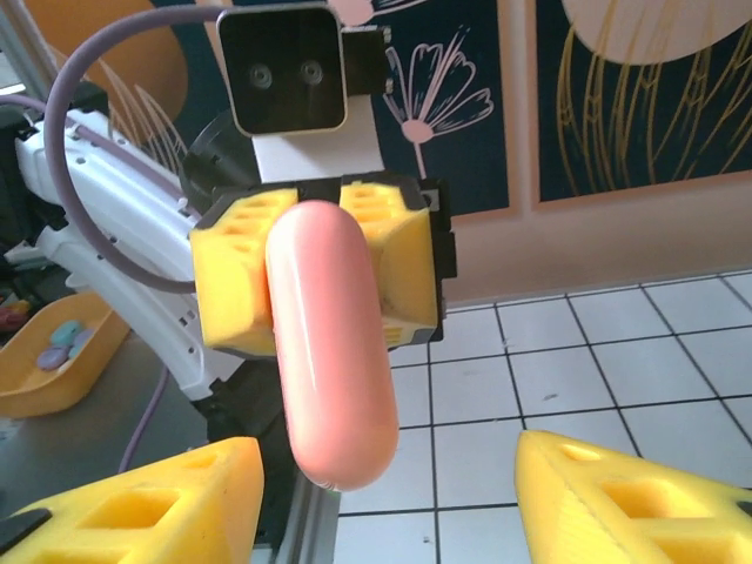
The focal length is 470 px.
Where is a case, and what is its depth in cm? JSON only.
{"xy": [333, 353], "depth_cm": 8.4}
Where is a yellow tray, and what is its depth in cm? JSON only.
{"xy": [47, 358], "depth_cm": 76.1}
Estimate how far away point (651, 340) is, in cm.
56.1
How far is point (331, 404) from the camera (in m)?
0.082
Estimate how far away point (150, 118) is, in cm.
64.2
